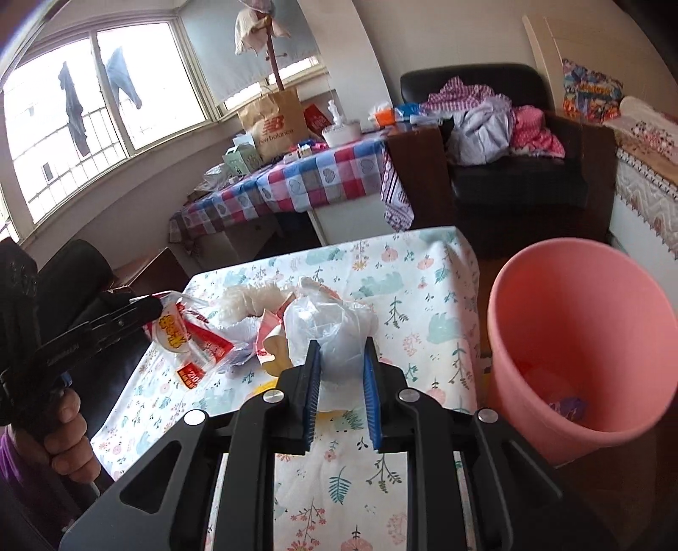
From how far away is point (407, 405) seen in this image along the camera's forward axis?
0.241 ft

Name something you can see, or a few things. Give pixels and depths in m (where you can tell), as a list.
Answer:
- clear red-and-yellow snack wrapper [187,335]
- pink bin [581,339]
- crumpled clear plastic bag [329,324]
- paper cup [276,343]: 0.216 m

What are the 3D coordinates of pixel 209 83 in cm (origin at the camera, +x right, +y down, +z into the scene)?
(-98.0, -146.3, 135.4)

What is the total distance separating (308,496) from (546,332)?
0.32m

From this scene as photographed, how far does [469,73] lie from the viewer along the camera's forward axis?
0.85m

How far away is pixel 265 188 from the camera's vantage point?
1.01 m

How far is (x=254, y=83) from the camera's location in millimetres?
1359

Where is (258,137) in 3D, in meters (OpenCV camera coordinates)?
(-0.432, -0.751, 1.190)

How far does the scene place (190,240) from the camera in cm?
133.4

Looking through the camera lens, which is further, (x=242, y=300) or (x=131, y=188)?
(x=131, y=188)

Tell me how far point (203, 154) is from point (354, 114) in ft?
3.45

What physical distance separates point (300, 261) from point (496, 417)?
0.37m

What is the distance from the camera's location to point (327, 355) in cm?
11.8

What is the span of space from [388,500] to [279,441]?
13.4cm

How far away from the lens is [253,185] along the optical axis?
1.02m

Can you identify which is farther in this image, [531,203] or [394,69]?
[394,69]

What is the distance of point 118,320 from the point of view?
0.13 meters

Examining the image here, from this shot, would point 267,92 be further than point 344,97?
Yes
